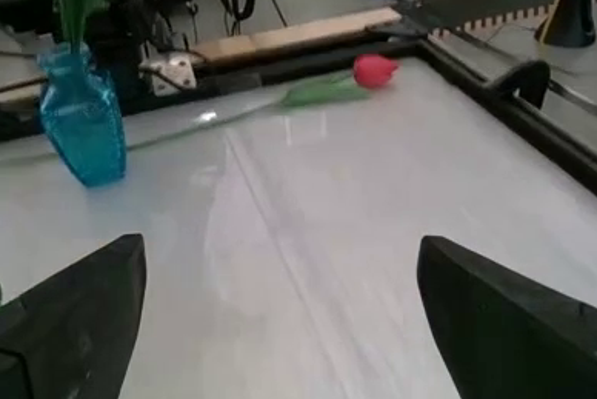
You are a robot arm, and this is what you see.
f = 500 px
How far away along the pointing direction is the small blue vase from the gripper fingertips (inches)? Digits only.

13.1

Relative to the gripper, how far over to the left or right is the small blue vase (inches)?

left 5.9

